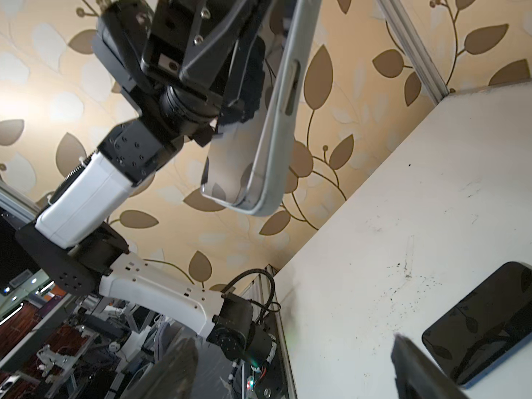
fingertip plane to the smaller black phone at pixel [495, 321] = 13.4 cm.
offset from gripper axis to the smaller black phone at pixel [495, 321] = Right by 22.6 cm, then down by 13.4 cm.
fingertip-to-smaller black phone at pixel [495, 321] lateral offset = Right by 22.6 cm.
